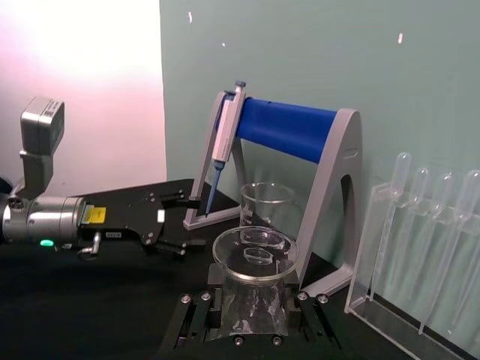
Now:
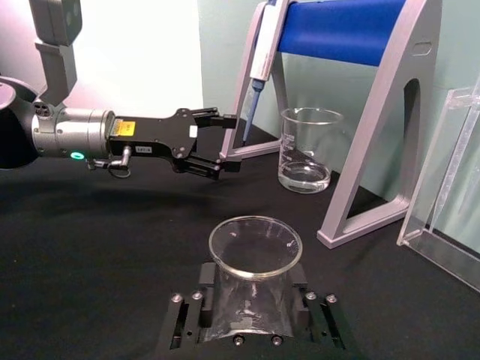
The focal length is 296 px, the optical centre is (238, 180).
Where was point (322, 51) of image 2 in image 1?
[273, 143]
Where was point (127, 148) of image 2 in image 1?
[97, 234]
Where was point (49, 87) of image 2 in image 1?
[26, 185]
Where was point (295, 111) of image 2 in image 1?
[253, 185]
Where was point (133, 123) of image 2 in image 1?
[103, 209]
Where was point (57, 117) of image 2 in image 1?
[30, 208]
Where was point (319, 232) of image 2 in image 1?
hidden
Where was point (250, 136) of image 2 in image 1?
[214, 202]
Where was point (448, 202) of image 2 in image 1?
[384, 270]
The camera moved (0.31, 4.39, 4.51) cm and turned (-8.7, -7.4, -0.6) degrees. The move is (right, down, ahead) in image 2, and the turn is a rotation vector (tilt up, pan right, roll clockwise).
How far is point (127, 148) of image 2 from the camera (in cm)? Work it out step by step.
In image 1: (97, 234)
Lens distortion: small
Corrected for the turn = (97, 234) rotated by (8.7, 7.4, 0.6) degrees = (143, 186)
Disparity in y = 186 - 148 = 38 px
Pixels from centre = 186 - 180 = 6 px
Depth = (focal length * move down - pixels from centre * move ahead) / disparity = (296 * 4.39 - 6 * 4.51) / 38 = (1299.44 - 27.06) / 38 = 1272.38 / 38 = 33.5 cm
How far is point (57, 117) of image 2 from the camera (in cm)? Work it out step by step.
In image 1: (30, 208)
Lens distortion: small
Corrected for the turn = (30, 208) rotated by (8.7, 7.4, 0.6) degrees = (83, 161)
Disparity in y = 161 - 117 = 44 px
Pixels from centre = 161 - 180 = -19 px
Depth = (focal length * move down - pixels from centre * move ahead) / disparity = (296 * 4.39 - (-19) * 4.51) / 44 = (1299.44 - (-85.69)) / 44 = 1385.13 / 44 = 31.5 cm
